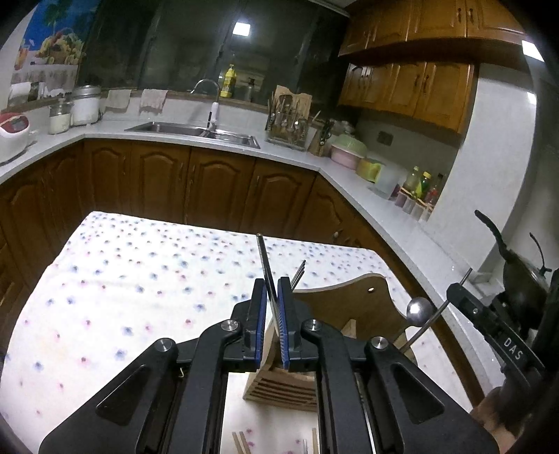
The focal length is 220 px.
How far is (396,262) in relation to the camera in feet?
1.839

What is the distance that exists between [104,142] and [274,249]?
3.700ft

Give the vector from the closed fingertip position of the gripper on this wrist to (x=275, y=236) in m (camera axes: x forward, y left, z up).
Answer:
(1.238, -0.042, -0.012)

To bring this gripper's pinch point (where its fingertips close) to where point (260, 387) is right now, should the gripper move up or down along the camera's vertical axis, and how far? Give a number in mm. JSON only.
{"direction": "down", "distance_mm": 115}

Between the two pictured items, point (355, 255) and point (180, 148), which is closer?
point (355, 255)

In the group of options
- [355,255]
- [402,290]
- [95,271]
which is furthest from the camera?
[355,255]

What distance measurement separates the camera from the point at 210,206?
119.2cm

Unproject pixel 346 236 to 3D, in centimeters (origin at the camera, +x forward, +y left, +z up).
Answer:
(84.3, -31.6, -2.9)

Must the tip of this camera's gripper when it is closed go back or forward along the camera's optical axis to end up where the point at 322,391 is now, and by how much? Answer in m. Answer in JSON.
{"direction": "back", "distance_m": 0.084}

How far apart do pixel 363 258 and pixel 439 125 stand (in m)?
0.712

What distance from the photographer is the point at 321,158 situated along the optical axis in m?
1.475

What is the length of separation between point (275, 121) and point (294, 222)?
68.2 cm

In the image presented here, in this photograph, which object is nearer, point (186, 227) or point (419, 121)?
point (186, 227)

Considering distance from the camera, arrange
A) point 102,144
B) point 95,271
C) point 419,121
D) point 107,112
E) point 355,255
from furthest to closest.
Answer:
point 107,112
point 102,144
point 419,121
point 355,255
point 95,271

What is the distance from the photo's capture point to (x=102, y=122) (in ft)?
3.597

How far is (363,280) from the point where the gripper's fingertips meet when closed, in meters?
0.086

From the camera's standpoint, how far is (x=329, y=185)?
103.2cm

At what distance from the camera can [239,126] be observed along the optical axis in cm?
143.8

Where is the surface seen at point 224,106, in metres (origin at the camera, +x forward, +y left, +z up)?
(1.344, 0.318, 0.881)

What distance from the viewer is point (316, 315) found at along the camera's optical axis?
183mm

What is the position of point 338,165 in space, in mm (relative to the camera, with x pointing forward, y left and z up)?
(1410, -481, 447)

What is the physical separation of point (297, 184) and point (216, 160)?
46.7 centimetres

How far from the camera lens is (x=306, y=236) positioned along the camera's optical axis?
120.6cm

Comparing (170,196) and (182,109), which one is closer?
(170,196)

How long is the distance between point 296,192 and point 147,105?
126.7cm

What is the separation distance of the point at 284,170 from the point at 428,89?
909 mm

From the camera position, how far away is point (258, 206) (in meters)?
1.236
